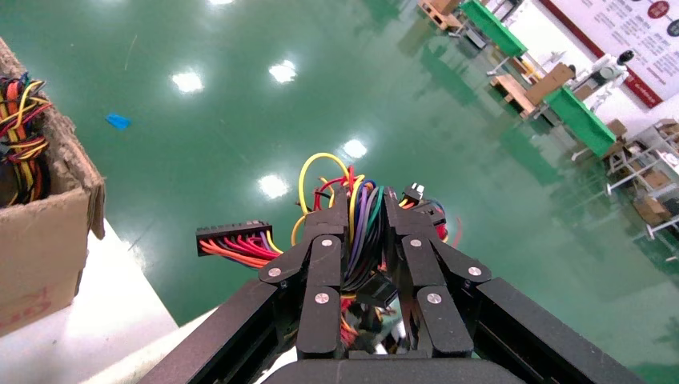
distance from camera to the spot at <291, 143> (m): 2.07
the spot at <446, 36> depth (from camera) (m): 5.64
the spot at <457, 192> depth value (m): 2.89
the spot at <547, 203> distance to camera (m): 3.76
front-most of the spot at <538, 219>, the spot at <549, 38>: spot at <538, 219>
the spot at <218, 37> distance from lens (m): 2.20
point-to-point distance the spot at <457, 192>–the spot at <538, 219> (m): 1.13
